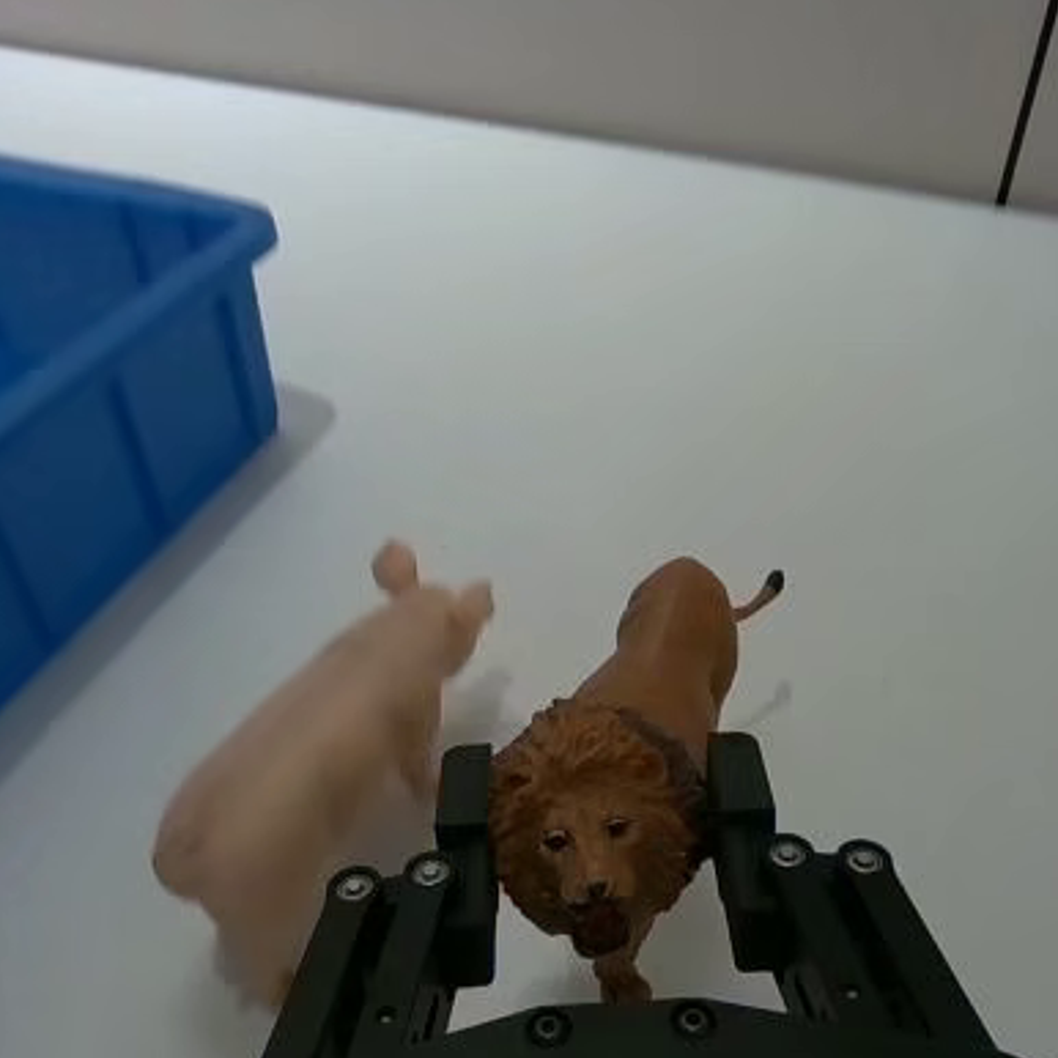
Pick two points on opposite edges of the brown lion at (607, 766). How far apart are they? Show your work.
Actual span: about 2.8 cm
Edges: (513, 740), (697, 792)
Span in pixels = sqrt((697 - 513)^2 + (792 - 740)^2) = 191 px
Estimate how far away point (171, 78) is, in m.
0.573
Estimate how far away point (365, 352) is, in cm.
38.4
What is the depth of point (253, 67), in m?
0.576
